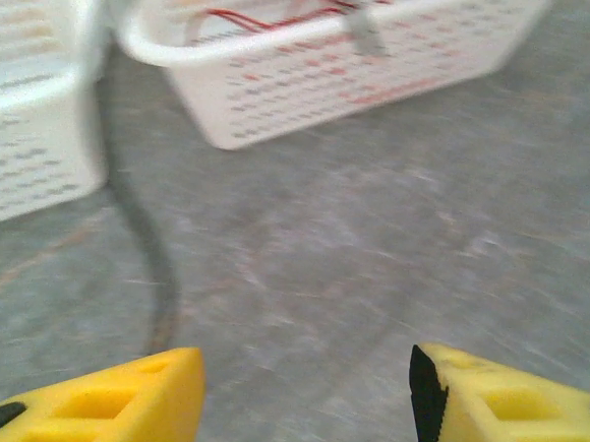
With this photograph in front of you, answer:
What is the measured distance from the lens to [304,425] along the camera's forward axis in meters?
0.194

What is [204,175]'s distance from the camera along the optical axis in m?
0.300

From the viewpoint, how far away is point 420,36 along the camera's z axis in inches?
10.62

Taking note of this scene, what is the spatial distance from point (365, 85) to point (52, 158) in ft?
0.713

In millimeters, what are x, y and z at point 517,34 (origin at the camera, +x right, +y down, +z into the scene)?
(184, -155, 325)

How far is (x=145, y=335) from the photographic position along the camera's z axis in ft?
0.733

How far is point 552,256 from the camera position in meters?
0.250

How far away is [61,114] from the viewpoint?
0.210m

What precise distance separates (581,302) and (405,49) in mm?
197

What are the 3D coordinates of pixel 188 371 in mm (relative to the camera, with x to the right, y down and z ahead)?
(-23, 32, 86)

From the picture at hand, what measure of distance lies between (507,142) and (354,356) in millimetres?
219

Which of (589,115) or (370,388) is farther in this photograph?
(589,115)

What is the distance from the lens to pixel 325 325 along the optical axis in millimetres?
225

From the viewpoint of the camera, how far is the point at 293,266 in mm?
249

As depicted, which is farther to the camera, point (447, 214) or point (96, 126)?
point (96, 126)

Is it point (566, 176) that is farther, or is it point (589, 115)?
point (589, 115)

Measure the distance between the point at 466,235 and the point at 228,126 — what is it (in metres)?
0.177

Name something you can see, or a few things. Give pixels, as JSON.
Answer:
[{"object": "black cable", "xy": [154, 268]}]
